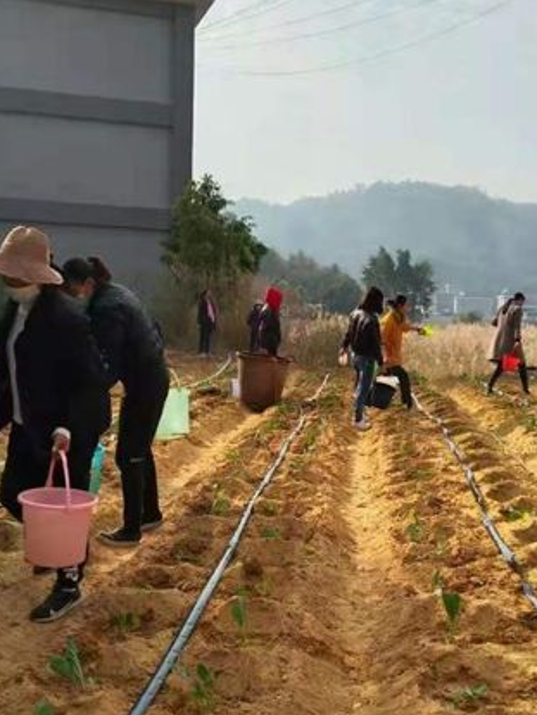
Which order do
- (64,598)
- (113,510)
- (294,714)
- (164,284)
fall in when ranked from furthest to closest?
1. (164,284)
2. (113,510)
3. (64,598)
4. (294,714)

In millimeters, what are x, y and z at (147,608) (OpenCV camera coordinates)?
(-536, 1112, 4002)

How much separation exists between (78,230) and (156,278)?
2.17 m

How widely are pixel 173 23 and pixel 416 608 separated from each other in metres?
21.7

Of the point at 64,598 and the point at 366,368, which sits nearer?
the point at 64,598

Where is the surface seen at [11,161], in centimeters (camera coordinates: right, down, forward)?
(-601, -455, 2208)

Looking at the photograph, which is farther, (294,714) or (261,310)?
(261,310)

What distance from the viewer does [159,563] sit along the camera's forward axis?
474 cm

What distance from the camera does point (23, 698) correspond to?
10.2ft

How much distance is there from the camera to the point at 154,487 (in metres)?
5.50

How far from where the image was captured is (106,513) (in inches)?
233

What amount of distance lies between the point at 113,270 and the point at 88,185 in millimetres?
2082

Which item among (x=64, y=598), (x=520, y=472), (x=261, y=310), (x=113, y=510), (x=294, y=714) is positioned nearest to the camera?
(x=294, y=714)

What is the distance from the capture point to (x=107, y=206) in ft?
74.1

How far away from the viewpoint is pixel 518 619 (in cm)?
393

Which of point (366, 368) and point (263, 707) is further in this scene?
point (366, 368)

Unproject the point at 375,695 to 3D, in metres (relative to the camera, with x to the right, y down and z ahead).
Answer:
(0.41, 1.28, 3.40)

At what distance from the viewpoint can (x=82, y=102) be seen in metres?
22.4

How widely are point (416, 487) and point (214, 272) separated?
46.1 ft

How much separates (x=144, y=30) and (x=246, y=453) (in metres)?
17.7

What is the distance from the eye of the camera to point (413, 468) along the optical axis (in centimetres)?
747

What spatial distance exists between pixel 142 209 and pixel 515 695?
2062 centimetres

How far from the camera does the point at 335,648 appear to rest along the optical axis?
12.5 ft
